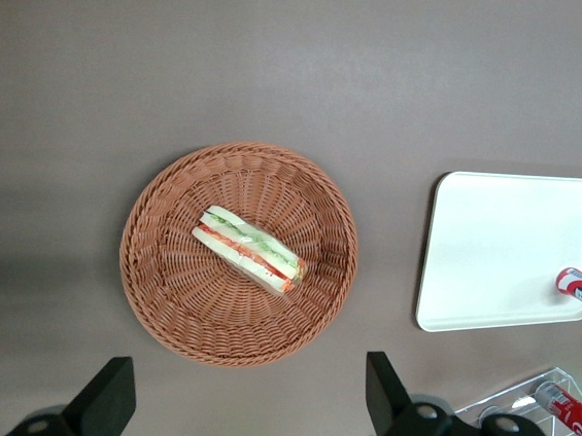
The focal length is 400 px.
depth of the surface at (4, 49)
In cm, please.
Answer: 43.7 cm
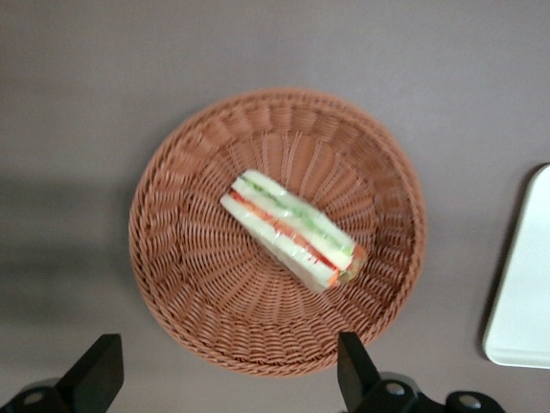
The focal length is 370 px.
depth of the surface at (27, 109)
In cm, please.
Answer: 36.7 cm
